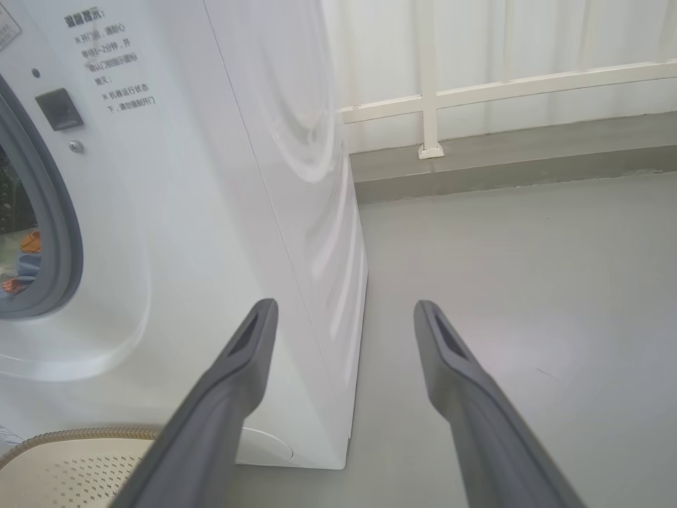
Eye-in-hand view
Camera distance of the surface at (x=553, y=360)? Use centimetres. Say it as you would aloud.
Fifty-three centimetres
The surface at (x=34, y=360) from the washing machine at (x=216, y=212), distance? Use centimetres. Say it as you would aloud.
Thirty-eight centimetres
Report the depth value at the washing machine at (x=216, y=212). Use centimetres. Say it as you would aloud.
Twenty-two centimetres
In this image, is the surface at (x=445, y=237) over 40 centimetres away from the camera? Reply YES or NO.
YES
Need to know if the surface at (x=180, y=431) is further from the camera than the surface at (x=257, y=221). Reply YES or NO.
NO
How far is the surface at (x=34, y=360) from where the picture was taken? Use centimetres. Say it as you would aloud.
Forty centimetres
